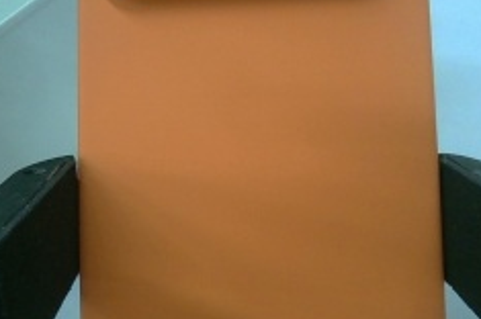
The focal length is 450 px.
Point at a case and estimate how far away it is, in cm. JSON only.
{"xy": [260, 199], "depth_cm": 8.9}
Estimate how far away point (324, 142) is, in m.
0.091
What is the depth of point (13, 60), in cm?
24.5
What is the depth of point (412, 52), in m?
0.091
